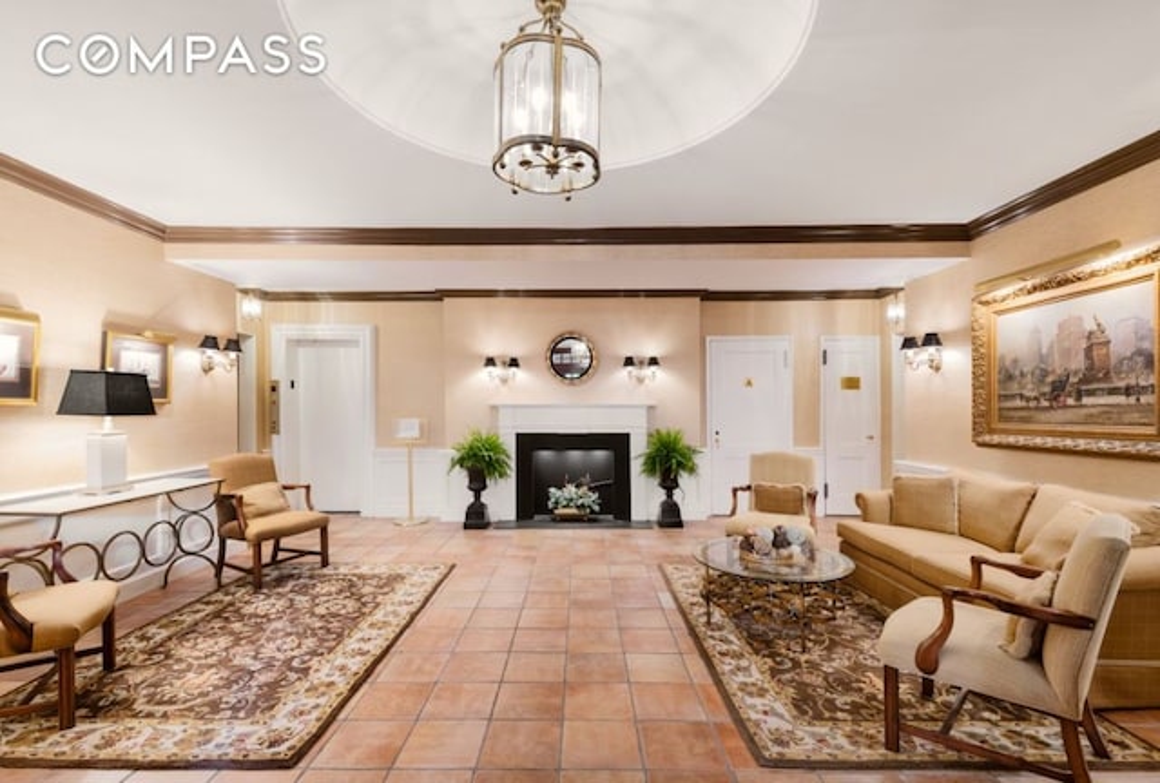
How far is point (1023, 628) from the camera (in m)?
1.89
